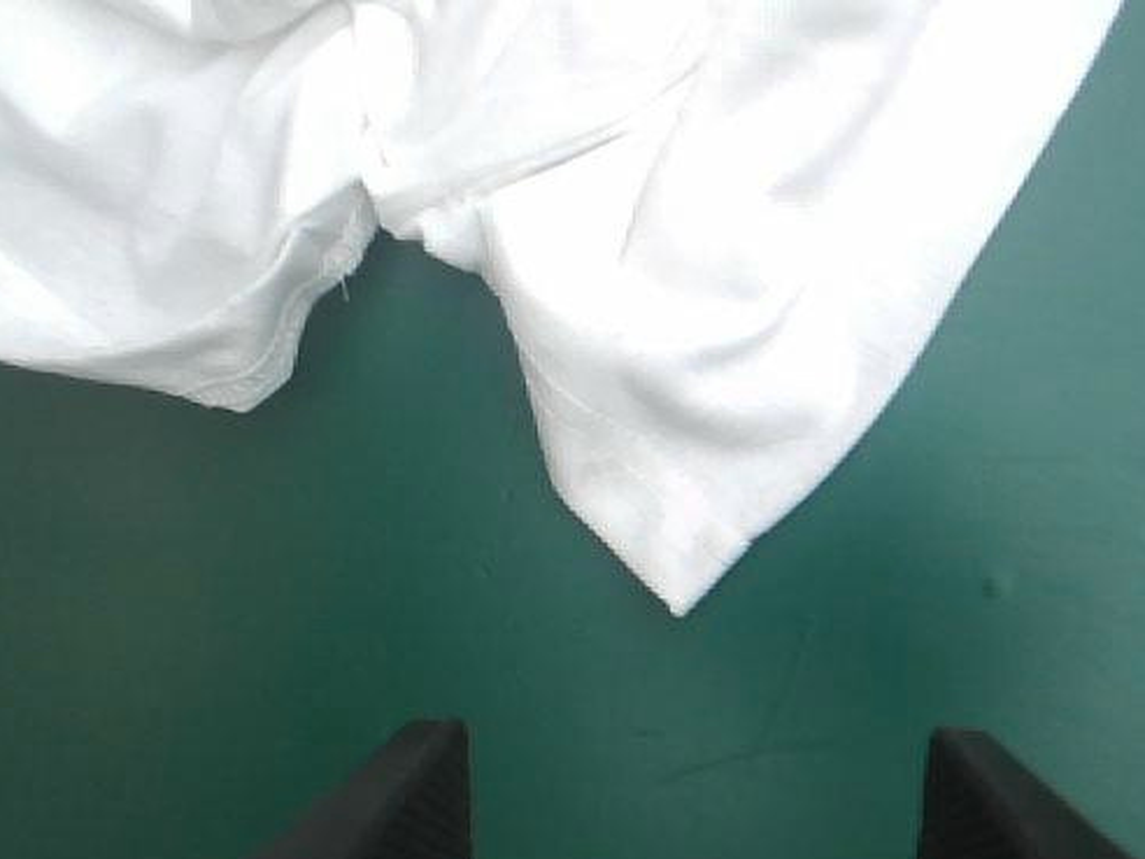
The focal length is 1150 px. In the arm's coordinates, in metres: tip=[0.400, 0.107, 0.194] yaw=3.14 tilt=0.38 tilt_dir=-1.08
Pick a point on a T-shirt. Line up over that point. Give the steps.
T-shirt: at (722, 208)
Spot straight below the gripper: (784, 653)
Offset right in the picture: about -0.014 m
Offset up in the picture: about 0.087 m
Picture right, in the arm's axes = (cos(yaw), sin(yaw)) = (cos(3.14), sin(3.14)) = (-1.000, 0.002)
Picture up, in the arm's axes = (-sin(yaw), cos(yaw)) = (-0.002, -1.000)
Move = offset right * picture right + offset up * picture up = -0.014 * (-1.000, 0.002) + 0.087 * (-0.002, -1.000) = (0.014, -0.087) m
Target = tip + move = (0.400, 0.107) + (0.014, -0.087) = (0.414, 0.020) m
Length of the move = sqrt(0.014^2 + (-0.087)^2) = 0.088 m
Lined up before moving (within 0.02 m)? 0.088 >= 0.02, so no
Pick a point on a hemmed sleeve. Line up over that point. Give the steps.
Hemmed sleeve: at (722, 285)
Spot straight below the gripper: (784, 653)
Offset right in the picture: about -0.013 m
Offset up in the picture: about 0.072 m
Picture right, in the arm's axes = (cos(yaw), sin(yaw)) = (cos(3.14), sin(3.14)) = (-1.000, 0.002)
Picture up, in the arm's axes = (-sin(yaw), cos(yaw)) = (-0.002, -1.000)
Move = offset right * picture right + offset up * picture up = -0.013 * (-1.000, 0.002) + 0.072 * (-0.002, -1.000) = (0.013, -0.072) m
Target = tip + move = (0.400, 0.107) + (0.013, -0.072) = (0.413, 0.035) m
Length of the move = sqrt(0.013^2 + (-0.072)^2) = 0.073 m
Lined up before moving (within 0.02 m)? 0.073 >= 0.02, so no
